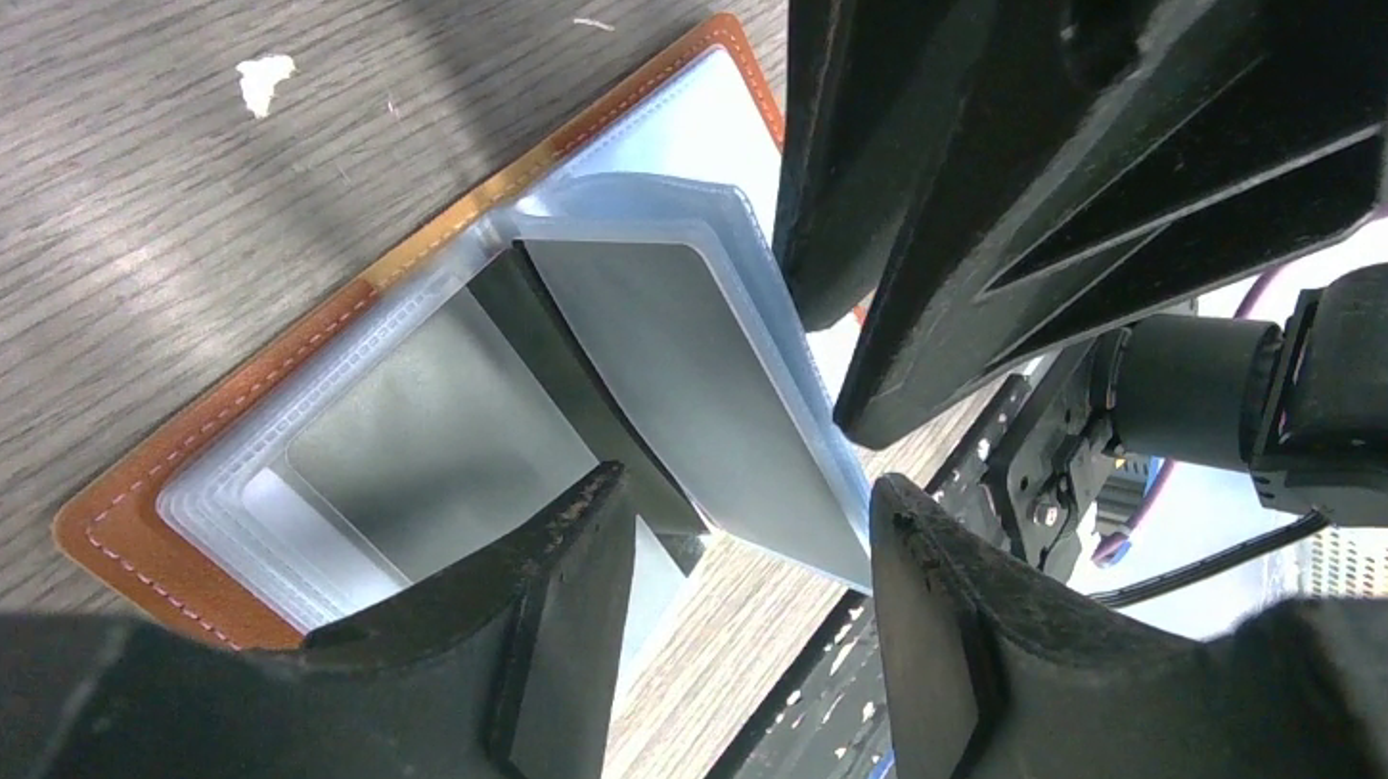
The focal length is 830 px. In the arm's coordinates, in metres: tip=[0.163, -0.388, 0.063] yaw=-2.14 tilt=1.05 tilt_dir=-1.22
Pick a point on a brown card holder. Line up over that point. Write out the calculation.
Brown card holder: pixel (110, 533)
Spot straight below the gripper: (593, 448)
Gap right in the image ≈ -0.086 m
Gap up in the image ≈ -0.001 m
Image right, in the arm's axes = (cos(yaw), sin(yaw)) = (cos(-2.14), sin(-2.14)) = (-0.539, -0.842)
Image up, in the arm's axes = (-sin(yaw), cos(yaw)) = (0.842, -0.539)
Move = gap right × image right + gap up × image up = -0.086 × (-0.539, -0.842) + (-0.001) × (0.842, -0.539) = (0.046, 0.073) m
New position = tip + move = (0.163, -0.388) + (0.046, 0.073) = (0.209, -0.315) m
Length of the move = √(0.046² + 0.073²) = 0.086 m
Lined up to begin with (within 0.02 m)? 0.086 ≥ 0.02, so no
